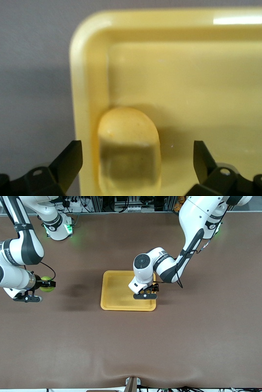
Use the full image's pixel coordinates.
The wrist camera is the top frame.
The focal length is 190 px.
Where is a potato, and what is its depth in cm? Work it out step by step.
Position in the image: (129, 143)
Opposite edges: (98, 151), (160, 151)
Size in the image = 160 − 98 = 62 px
True size ≈ 5.7 cm
Depth = focal length × true size ÷ size in the image = 190 × 5.7 ÷ 62 = 17.5 cm
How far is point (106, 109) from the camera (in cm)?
20.4
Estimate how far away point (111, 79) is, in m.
0.202
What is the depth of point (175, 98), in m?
0.196
